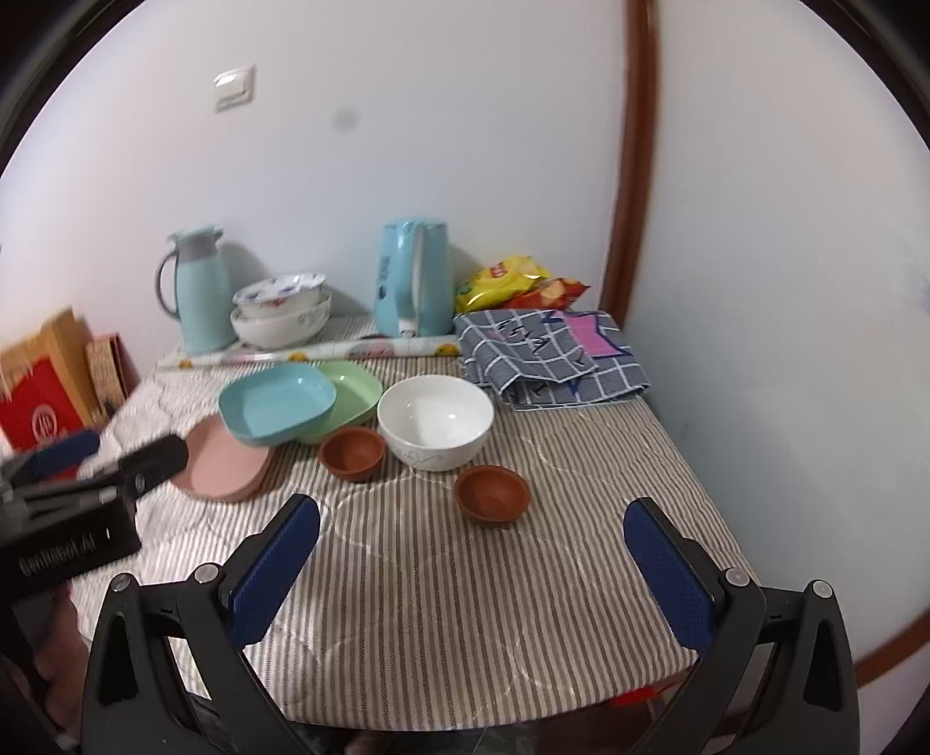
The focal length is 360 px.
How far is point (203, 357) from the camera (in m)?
0.517
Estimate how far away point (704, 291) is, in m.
0.487
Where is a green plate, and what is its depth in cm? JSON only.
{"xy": [360, 391], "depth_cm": 48.1}
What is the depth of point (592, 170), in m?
0.612
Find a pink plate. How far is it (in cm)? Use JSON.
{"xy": [224, 467], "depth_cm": 34.5}
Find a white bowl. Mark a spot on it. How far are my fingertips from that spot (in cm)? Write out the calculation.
Where the fingertips would meet: pixel (474, 494), depth ≈ 12.9 cm
White bowl: pixel (434, 420), depth ≈ 41.8 cm
Ahead = object depth - fingertip depth = 41.8 - 12.9 = 28.9 cm
Right of the fingertips ≈ -4.5 cm
Down from the fingertips ≈ -0.7 cm
Distance = sqrt(ahead^2 + right^2 + down^2) = sqrt(28.9^2 + (-4.5)^2 + (-0.7)^2) = 29.3 cm
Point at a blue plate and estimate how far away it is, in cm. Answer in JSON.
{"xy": [269, 407], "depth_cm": 39.9}
